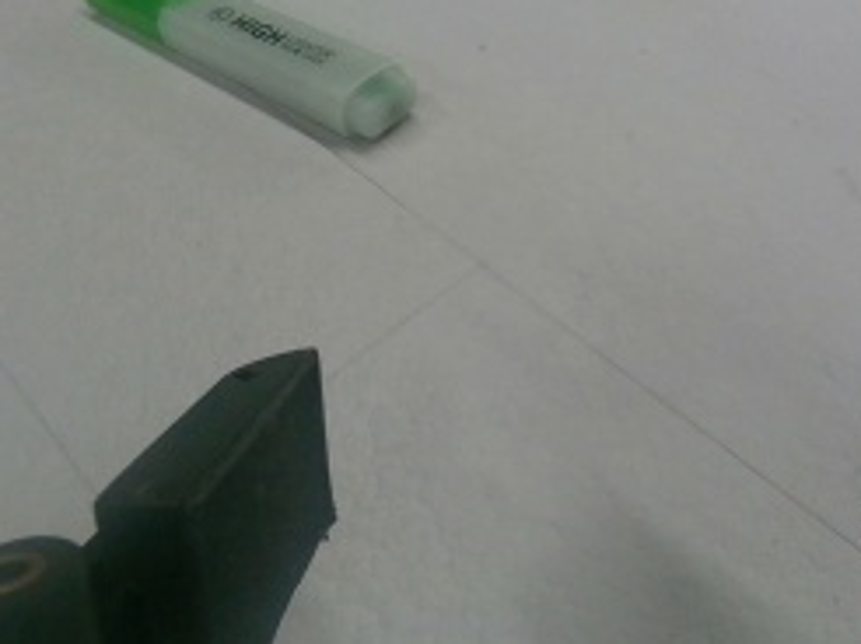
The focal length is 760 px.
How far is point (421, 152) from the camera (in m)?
0.20
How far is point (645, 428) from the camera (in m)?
0.15
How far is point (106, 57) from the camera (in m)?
0.23
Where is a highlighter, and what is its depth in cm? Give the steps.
Location: (250, 43)
Endpoints: (230, 77), (262, 7)
Span in the image = √((262 − 230)² + (77 − 7)²) = 77 px
Real span ≈ 2.2 cm
Distance from the camera = focal length × real span / span in the image = 760 × 2.2 / 77 = 21.7 cm
